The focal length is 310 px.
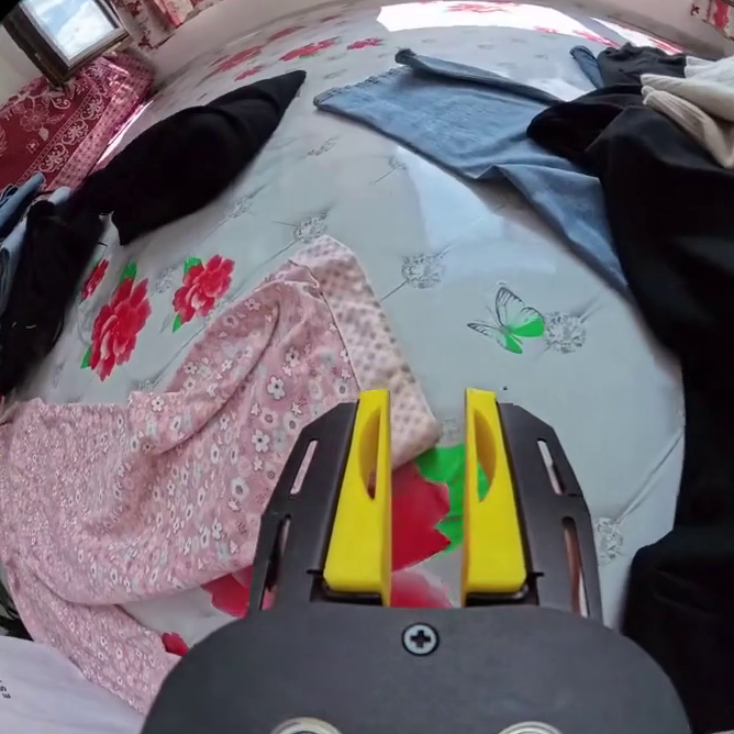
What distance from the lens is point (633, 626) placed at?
0.283ft

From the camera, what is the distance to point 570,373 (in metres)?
0.163

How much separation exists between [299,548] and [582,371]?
0.601 feet

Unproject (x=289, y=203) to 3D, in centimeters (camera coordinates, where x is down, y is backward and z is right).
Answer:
(-15.7, -27.6, -7.8)

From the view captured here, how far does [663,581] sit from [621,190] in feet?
0.849

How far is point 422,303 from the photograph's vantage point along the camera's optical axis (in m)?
0.204

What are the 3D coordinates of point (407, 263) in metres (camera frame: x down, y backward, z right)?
(-0.076, -0.218, 0.028)

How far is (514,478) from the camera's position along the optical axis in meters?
0.072

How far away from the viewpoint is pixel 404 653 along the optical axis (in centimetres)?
3.7

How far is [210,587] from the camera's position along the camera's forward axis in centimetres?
17.9

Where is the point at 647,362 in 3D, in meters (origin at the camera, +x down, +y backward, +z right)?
(-0.009, -0.149, 0.183)

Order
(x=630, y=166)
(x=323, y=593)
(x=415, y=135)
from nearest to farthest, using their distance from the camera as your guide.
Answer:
(x=323, y=593) < (x=630, y=166) < (x=415, y=135)

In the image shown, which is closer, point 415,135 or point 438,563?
point 438,563

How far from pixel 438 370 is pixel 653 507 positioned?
0.164 m

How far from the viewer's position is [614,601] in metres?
0.108

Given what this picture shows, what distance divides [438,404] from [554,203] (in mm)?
179

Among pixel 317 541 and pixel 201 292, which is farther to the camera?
pixel 201 292

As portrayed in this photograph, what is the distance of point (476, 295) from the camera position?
0.196 metres

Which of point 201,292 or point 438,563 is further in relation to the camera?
point 201,292

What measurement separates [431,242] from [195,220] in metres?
0.282

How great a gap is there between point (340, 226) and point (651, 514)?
30.9cm

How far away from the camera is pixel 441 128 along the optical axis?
0.858 feet

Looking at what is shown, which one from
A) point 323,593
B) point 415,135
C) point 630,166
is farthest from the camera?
point 415,135
